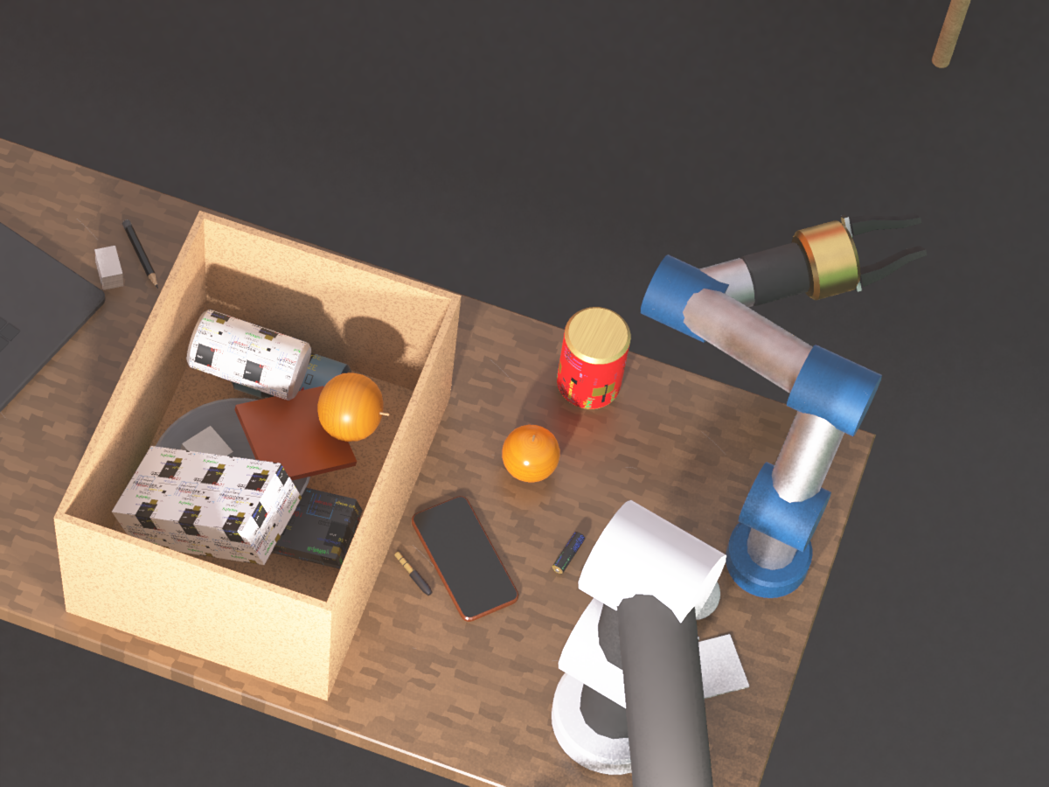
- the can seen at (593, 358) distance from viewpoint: 3.3 m
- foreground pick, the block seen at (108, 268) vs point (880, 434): The block seen at (108, 268)
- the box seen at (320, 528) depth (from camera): 3.2 m
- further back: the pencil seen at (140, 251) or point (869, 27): Point (869, 27)
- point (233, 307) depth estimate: 3.3 m
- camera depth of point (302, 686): 3.1 m
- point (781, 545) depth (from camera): 3.2 m
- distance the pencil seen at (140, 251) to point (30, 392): 0.2 m
